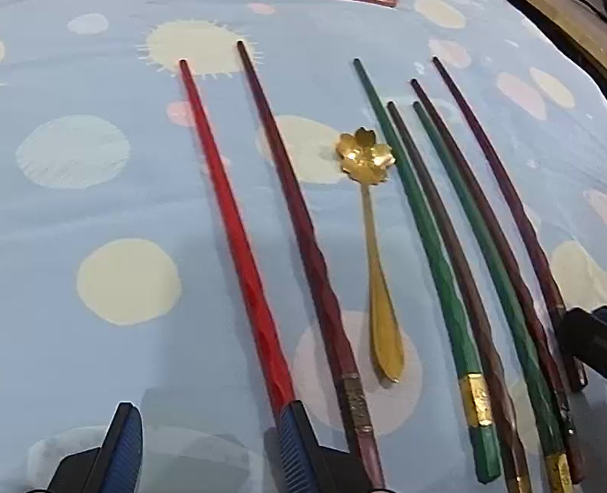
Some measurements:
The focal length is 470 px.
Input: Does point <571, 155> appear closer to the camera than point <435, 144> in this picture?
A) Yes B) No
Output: B) No
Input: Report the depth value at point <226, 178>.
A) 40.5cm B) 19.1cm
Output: B) 19.1cm
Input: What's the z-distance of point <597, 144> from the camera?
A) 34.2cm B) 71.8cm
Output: A) 34.2cm
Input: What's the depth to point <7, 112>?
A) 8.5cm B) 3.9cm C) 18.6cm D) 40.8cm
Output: C) 18.6cm
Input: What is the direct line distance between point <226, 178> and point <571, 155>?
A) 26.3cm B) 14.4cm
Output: A) 26.3cm
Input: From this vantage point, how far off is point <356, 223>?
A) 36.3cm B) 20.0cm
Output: B) 20.0cm
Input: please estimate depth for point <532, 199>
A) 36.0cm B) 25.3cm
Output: B) 25.3cm
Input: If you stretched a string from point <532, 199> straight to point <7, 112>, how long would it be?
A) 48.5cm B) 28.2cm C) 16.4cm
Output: B) 28.2cm
